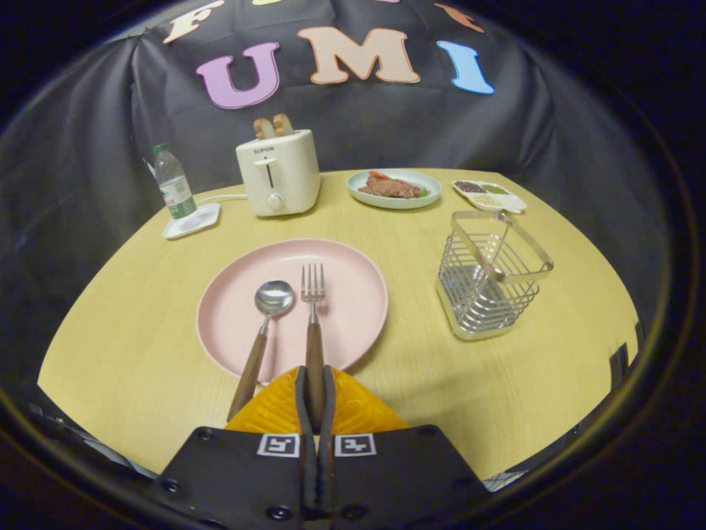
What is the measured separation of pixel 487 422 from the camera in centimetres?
13.5

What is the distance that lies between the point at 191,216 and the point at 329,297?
1.295 ft

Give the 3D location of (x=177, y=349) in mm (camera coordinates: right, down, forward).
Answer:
(-195, 109, 203)

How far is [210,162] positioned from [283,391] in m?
0.869

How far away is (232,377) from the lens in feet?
0.604

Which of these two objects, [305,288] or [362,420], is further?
[305,288]

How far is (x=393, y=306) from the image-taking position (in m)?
0.257

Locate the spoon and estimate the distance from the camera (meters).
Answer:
(270,310), 0.244 meters

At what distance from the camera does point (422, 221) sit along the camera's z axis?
406mm

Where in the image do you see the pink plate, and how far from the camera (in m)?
(351, 323), 0.233 m

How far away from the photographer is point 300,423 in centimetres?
7.5

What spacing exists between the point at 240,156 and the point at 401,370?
42.7cm

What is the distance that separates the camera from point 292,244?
1.041 feet

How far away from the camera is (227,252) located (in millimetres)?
356

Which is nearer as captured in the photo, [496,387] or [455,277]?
[496,387]

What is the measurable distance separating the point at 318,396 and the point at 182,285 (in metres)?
0.305

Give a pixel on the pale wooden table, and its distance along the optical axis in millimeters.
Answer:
(137, 354), 186 millimeters

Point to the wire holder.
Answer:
[489,279]

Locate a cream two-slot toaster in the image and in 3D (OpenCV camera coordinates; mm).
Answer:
[277, 174], at (-122, -179, 368)

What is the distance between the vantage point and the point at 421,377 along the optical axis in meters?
0.185

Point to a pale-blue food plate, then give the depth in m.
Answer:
(395, 188), 0.431 m

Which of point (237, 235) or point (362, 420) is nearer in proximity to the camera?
point (362, 420)

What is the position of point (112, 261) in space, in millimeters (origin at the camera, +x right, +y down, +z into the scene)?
(-577, -19, 365)
